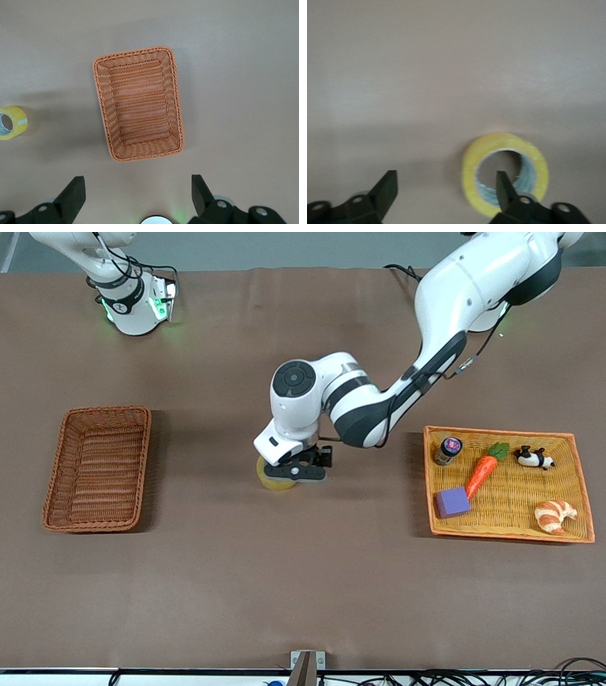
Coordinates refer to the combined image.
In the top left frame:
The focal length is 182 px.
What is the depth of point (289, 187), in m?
0.665
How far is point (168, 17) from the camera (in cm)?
55.3
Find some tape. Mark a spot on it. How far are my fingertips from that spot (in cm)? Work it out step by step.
Where the fingertips would meet: at (138, 178), depth ≈ 16.4 cm
Tape: at (11, 122), depth ≈ 63.3 cm
Forward = object depth - fingertip depth = 63.3 - 16.4 = 46.9 cm
Right of the fingertips ≈ -48.0 cm
Down from the fingertips ≈ -2.7 cm
Total distance = √(forward² + right² + down²) = √(46.9² + (-48.0)² + (-2.7)²) = 67.2 cm
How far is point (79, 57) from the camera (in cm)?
58.3
